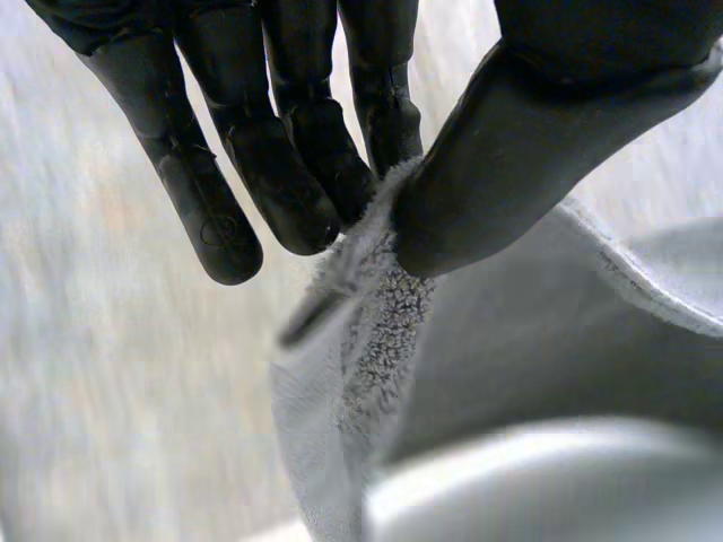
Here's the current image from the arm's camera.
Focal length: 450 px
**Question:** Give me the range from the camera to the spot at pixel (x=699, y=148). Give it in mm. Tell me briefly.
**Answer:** Along the camera's viewing axis, the spot at pixel (x=699, y=148) is 732 mm out.

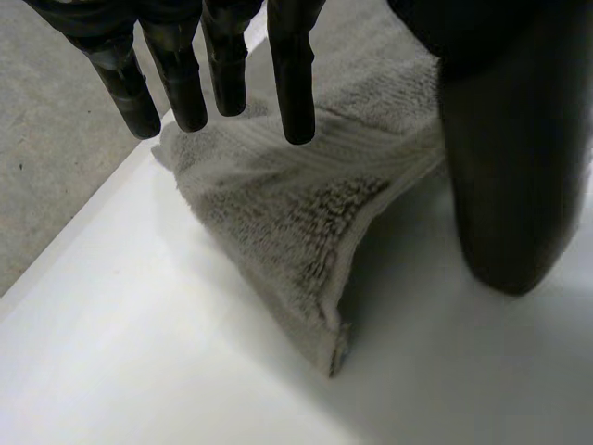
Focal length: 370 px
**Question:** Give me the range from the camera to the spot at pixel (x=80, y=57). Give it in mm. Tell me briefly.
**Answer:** Along the camera's viewing axis, the spot at pixel (x=80, y=57) is 566 mm out.

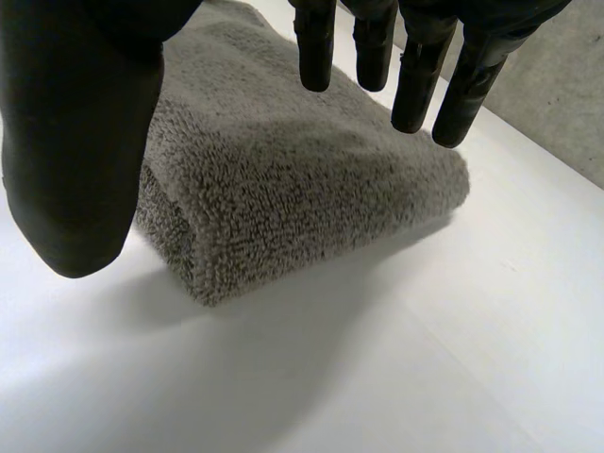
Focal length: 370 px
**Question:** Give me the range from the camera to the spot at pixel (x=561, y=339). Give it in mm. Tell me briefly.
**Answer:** Along the camera's viewing axis, the spot at pixel (x=561, y=339) is 282 mm out.

